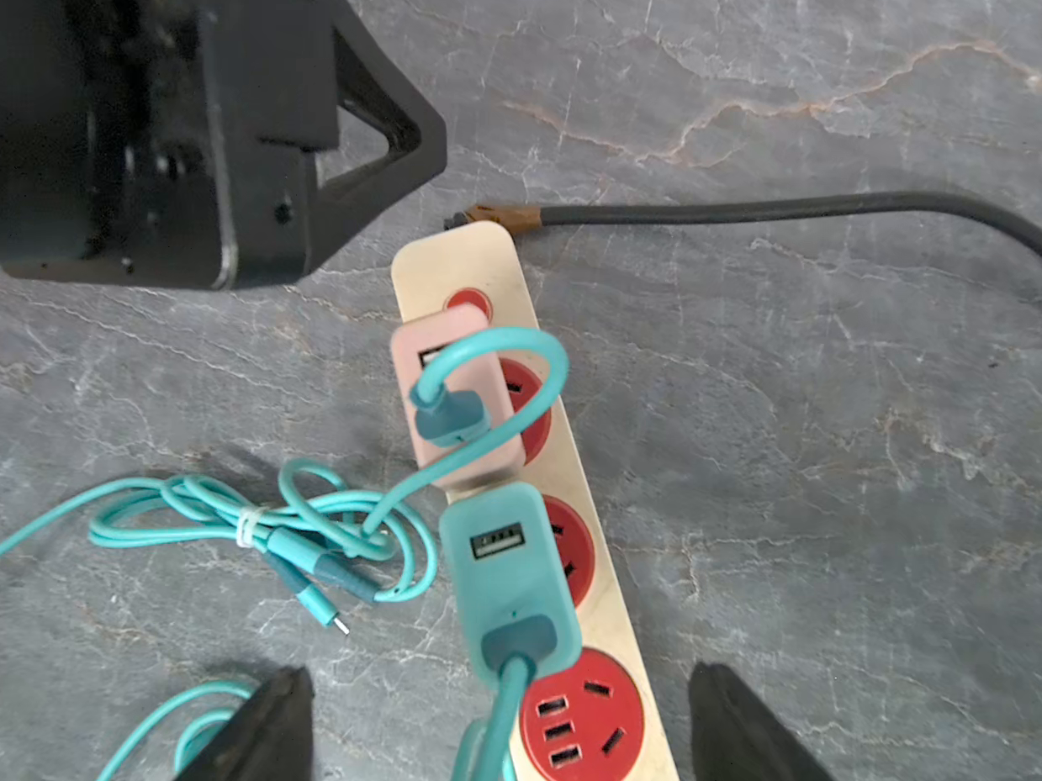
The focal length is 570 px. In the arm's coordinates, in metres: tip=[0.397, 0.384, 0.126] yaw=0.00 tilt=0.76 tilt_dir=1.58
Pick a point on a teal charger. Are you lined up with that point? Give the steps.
Teal charger: pixel (515, 607)
Where the gripper would land if it went straight down: (504, 661)
Gap right in the picture ~ 0.002 m
Gap up in the picture ~ 0.010 m
Picture right, in the arm's axes = (cos(yaw), sin(yaw)) = (cos(0.00), sin(0.00)) = (1.000, 0.000)
Picture up, in the arm's axes = (-sin(yaw), cos(yaw)) = (0.000, 1.000)
Move = gap right * picture right + gap up * picture up = 0.002 * (1.000, 0.000) + 0.010 * (0.000, 1.000) = (0.002, 0.010) m
Target = tip + move = (0.397, 0.384) + (0.002, 0.010) = (0.399, 0.394) m
Distance to move = sqrt(0.002**2 + 0.010**2) = 0.010 m
Lined up (within 0.02 m)? 0.010 < 0.02, so yes
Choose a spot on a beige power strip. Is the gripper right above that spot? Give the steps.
Beige power strip: pixel (459, 260)
Where the gripper would land if it went straight down: (504, 661)
Gap right in the picture ~ -0.018 m
Gap up in the picture ~ 0.116 m
Picture right, in the arm's axes = (cos(yaw), sin(yaw)) = (cos(0.00), sin(0.00)) = (1.000, 0.000)
Picture up, in the arm's axes = (-sin(yaw), cos(yaw)) = (0.000, 1.000)
Move = gap right * picture right + gap up * picture up = -0.018 * (1.000, 0.000) + 0.116 * (0.000, 1.000) = (-0.018, 0.116) m
Target = tip + move = (0.397, 0.384) + (-0.018, 0.116) = (0.379, 0.500) m
Distance to move = sqrt((-0.018)**2 + 0.116**2) = 0.117 m
Lined up (within 0.02 m)? 0.117 >= 0.02, so no
